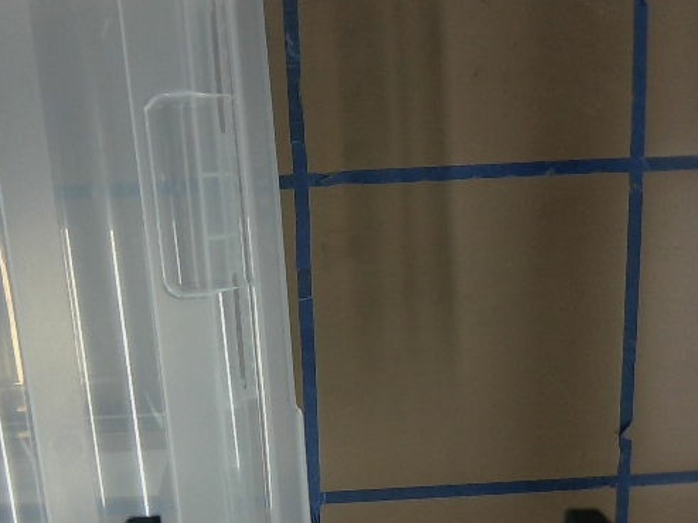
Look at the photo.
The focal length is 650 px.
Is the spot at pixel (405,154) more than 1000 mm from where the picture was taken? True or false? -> False.
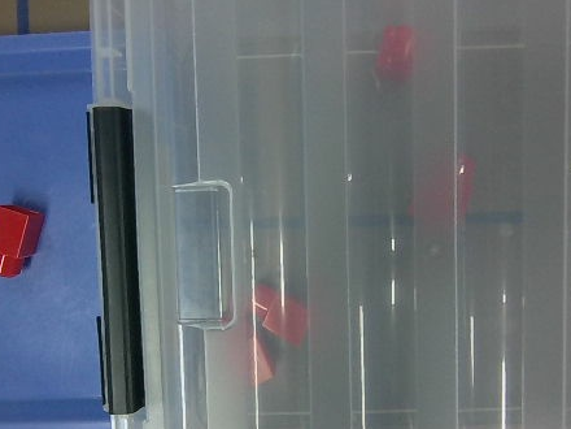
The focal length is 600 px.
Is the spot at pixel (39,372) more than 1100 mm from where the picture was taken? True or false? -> False.
